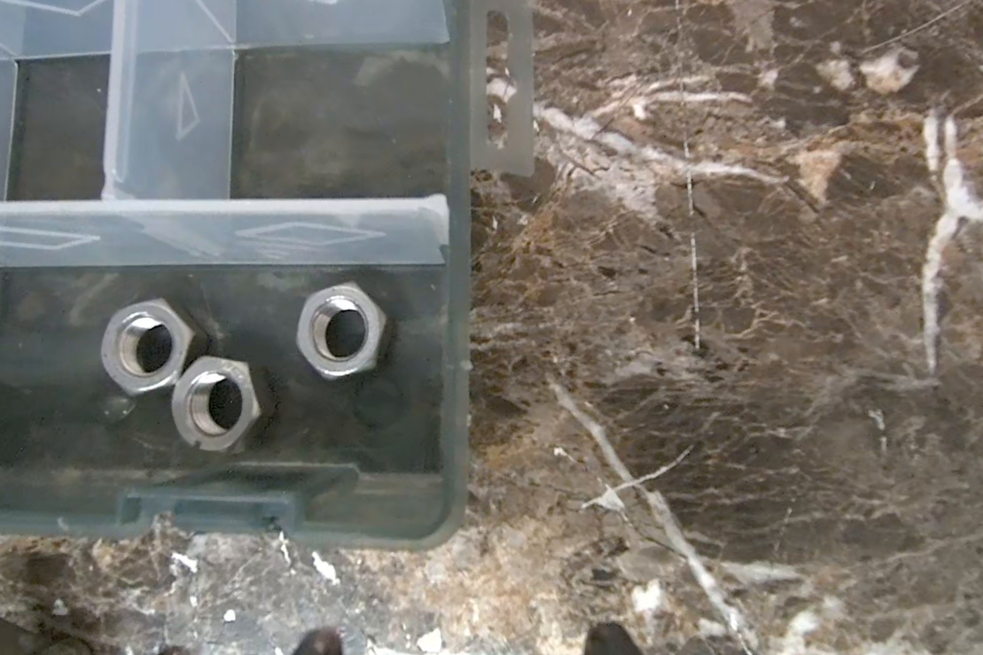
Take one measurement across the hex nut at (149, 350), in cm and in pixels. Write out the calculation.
True span ≈ 2.5 cm
Opposite edges: (110, 317), (178, 375)
Span in the image = √((178 − 110)² + (375 − 317)²) = 89 px
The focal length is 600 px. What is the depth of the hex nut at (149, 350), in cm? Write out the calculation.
Distance from the camera = focal length × true span / span in the image = 600 × 2.5 / 89 = 16.9 cm
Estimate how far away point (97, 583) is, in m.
0.18
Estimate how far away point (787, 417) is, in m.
0.17
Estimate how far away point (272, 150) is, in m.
0.19
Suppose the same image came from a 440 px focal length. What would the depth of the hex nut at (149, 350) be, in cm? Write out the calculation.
Distance from the camera = focal length × true span / span in the image = 440 × 2.5 / 89 = 12.4 cm
